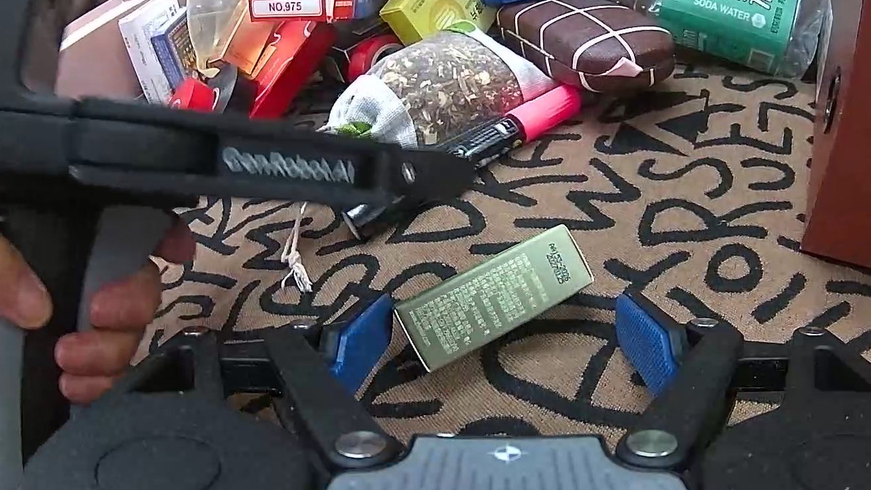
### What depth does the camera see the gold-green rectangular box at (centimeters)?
about 13.1 centimetres

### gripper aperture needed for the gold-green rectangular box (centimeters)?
about 2.0 centimetres

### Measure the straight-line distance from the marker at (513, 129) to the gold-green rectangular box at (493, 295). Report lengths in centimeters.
about 12.9 centimetres

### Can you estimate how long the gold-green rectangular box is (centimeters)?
about 5.3 centimetres

